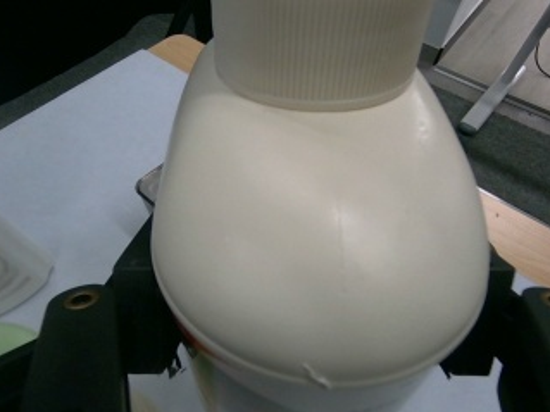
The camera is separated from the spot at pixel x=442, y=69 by 160.2 cm.
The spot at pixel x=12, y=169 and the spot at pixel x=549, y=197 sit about 145.3 cm from each other.
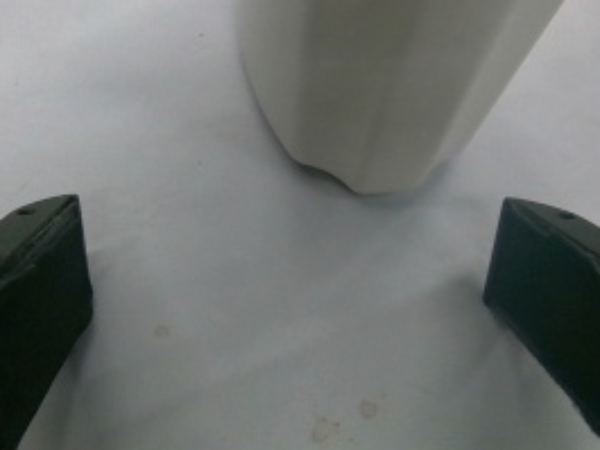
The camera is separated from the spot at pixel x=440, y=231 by 11.4 cm.
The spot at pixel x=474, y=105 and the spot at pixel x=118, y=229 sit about 7.8 cm from each other.
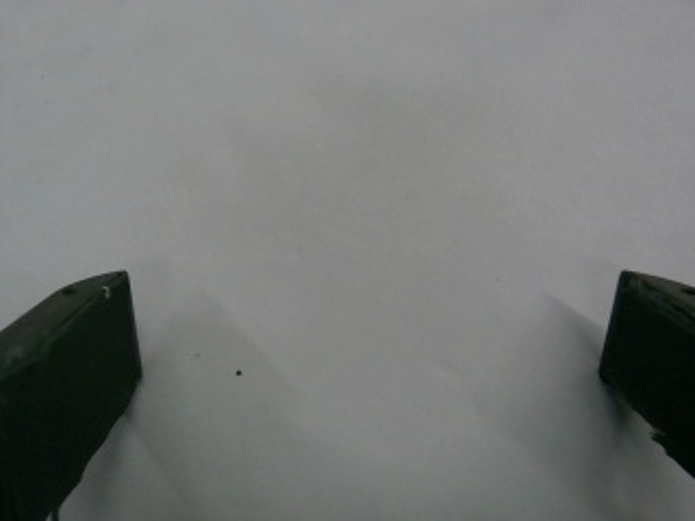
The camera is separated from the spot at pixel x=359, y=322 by 10.3 cm.
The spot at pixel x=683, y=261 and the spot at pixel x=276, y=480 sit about 10.3 cm from each other.
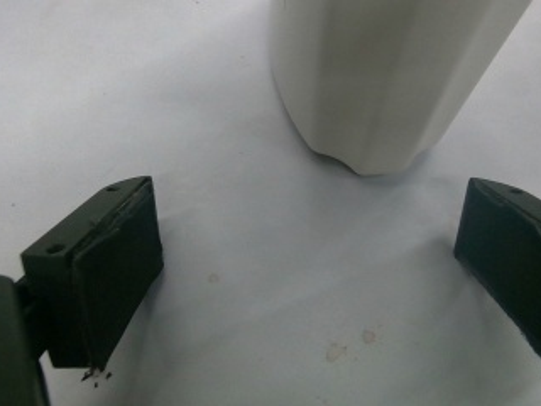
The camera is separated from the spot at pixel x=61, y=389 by 8.6 cm.
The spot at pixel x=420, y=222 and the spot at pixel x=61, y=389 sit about 10.2 cm from each other.
